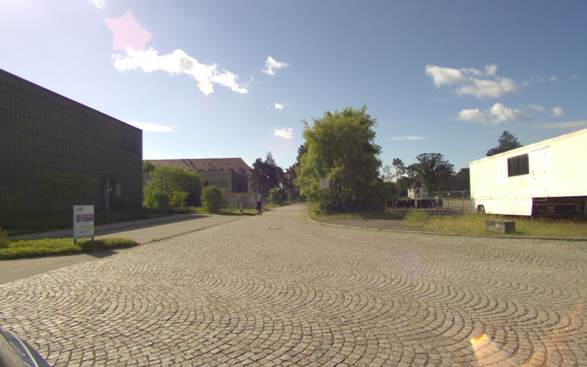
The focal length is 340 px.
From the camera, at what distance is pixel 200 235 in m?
15.0

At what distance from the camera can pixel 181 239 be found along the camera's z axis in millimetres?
13441

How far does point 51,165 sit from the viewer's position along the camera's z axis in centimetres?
2834

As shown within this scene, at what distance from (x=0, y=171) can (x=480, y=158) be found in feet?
103

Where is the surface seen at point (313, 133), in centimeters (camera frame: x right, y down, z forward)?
(163, -396, 2779)

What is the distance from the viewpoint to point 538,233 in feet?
39.6

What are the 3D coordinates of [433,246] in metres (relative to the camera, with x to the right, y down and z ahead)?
(4.50, 1.95, 10.81)

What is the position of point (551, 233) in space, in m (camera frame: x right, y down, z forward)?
(9.36, 1.76, 12.09)

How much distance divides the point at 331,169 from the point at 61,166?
22.8m

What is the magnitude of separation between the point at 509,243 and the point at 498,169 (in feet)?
31.0

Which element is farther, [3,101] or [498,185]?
[3,101]

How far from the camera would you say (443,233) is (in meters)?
13.8

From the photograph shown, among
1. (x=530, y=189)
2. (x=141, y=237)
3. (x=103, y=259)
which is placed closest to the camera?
(x=103, y=259)

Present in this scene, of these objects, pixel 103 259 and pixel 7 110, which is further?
pixel 7 110

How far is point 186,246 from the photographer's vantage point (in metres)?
11.4

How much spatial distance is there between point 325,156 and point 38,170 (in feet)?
73.3

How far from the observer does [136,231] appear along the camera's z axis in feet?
58.7

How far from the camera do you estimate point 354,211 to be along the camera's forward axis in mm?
25758

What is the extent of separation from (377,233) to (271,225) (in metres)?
7.57

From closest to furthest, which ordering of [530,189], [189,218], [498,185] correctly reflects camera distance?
[530,189] < [498,185] < [189,218]

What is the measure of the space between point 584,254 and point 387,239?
19.0 feet

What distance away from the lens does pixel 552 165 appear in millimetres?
14162

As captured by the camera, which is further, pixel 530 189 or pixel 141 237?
pixel 530 189
